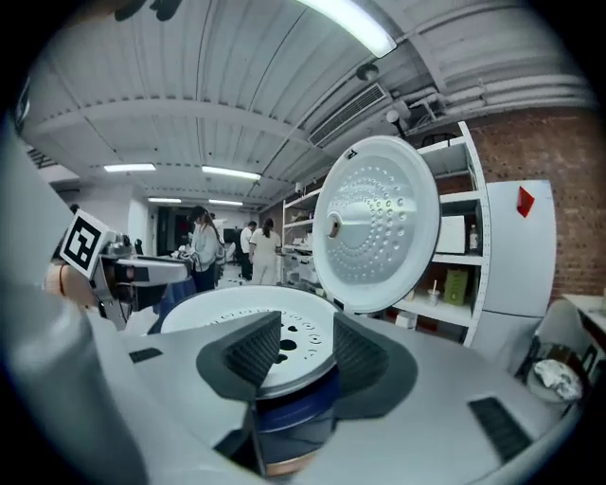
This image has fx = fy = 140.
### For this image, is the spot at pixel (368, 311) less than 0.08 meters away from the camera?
no

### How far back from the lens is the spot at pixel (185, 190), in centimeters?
Around 378.7 centimeters.

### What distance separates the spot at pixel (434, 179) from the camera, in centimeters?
It's roughly 10.2 centimeters from the lens.

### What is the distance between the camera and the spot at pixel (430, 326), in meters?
It's 1.082 meters away.

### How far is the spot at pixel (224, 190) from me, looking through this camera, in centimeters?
Maybe 421.8 centimeters.

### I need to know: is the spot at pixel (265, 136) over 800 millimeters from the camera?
yes

